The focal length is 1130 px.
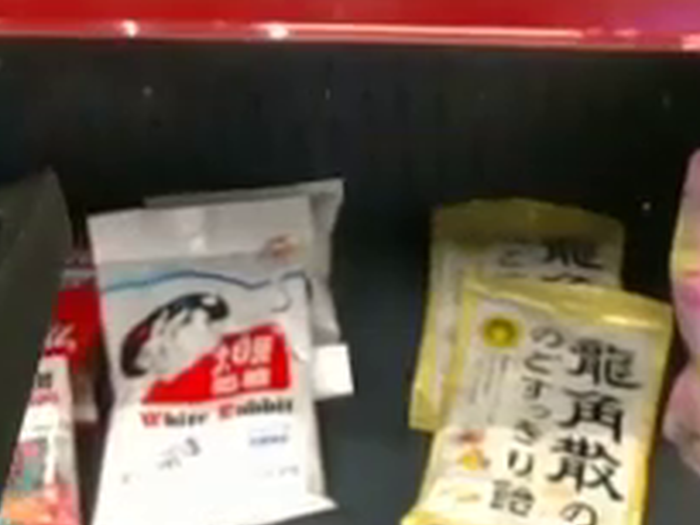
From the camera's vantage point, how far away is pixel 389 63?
740mm

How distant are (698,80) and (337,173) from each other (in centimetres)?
25.3

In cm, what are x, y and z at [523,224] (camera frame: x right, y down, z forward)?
(12.1, -2.6, 77.4)

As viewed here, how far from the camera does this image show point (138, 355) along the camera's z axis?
26.80 inches

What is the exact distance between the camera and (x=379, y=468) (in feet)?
2.185

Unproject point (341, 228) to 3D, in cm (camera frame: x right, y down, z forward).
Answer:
(-0.4, -2.4, 80.0)

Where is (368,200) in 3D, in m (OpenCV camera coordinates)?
(0.015, -0.044, 0.806)

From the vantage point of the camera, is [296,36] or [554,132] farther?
[554,132]

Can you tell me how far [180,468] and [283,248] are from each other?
155 millimetres

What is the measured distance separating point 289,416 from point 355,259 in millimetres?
157

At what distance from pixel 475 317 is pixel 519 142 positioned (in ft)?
0.443

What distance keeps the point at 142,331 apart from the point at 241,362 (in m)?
0.065

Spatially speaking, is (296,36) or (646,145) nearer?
(296,36)

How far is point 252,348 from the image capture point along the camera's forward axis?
2.226 ft

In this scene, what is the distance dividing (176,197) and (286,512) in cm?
23.9

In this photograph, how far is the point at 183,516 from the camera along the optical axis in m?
0.642

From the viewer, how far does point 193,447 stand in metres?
0.655

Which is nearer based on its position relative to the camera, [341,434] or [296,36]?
[296,36]

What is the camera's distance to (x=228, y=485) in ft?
2.117

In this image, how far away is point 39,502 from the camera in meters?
0.650

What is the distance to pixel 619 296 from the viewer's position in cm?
72.2
